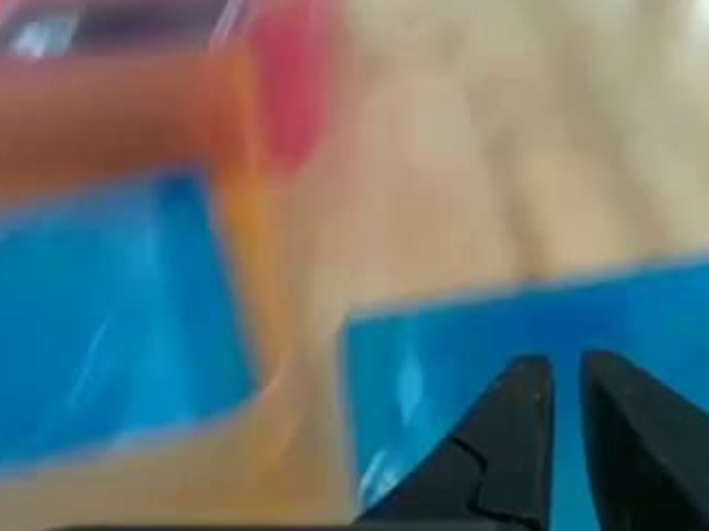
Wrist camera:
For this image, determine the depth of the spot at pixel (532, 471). 66 millimeters
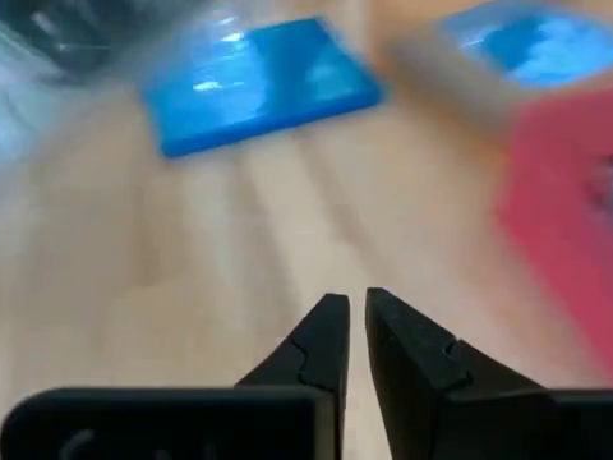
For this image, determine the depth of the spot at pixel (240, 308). 218 millimeters
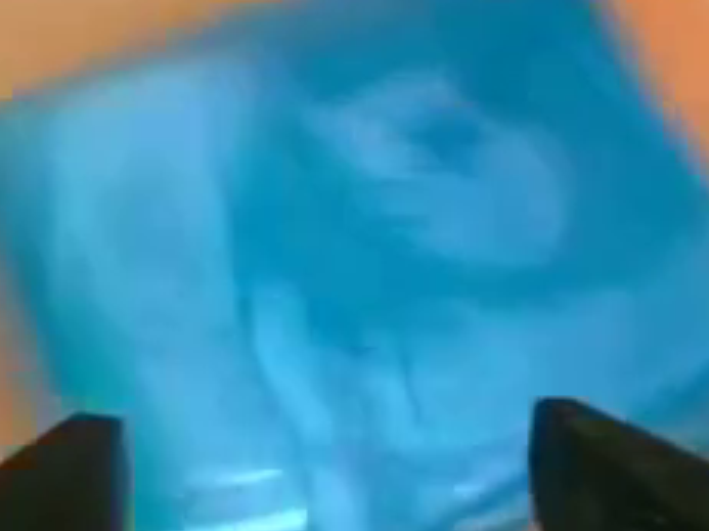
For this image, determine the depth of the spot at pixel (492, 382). 242 millimeters
